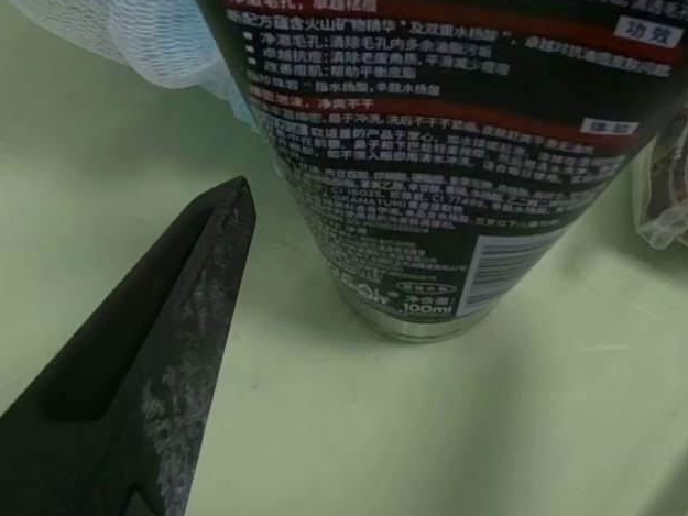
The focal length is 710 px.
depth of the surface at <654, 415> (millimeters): 174
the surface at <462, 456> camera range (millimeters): 175
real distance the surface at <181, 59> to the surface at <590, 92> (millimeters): 87
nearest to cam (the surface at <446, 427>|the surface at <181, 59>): surface at <181, 59>
